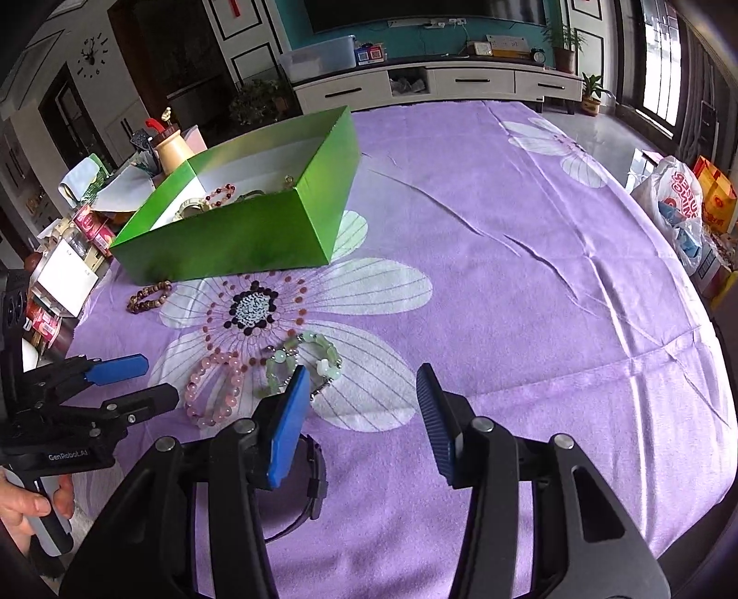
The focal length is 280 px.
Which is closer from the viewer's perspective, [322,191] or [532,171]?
[322,191]

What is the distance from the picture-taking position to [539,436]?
0.382ft

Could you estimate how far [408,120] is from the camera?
398mm

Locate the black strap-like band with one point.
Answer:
[313,489]

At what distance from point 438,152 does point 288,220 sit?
22.5 cm

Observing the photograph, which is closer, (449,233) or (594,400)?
(594,400)

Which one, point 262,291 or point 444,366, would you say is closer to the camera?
point 444,366

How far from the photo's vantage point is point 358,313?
19.0cm

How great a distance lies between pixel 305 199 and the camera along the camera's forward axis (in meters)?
0.18

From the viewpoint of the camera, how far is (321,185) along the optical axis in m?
0.20

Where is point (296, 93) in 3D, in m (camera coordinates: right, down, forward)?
(-0.437, -1.308, 1.418)

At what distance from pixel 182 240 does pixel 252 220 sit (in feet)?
0.28

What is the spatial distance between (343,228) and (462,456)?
21.5 cm

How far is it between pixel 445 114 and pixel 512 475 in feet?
1.66

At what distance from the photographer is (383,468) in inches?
5.02

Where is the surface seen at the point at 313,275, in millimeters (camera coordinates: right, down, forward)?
(-41, -19, 221)

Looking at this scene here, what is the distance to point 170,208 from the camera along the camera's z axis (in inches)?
12.84

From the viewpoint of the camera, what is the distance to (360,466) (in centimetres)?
13.1
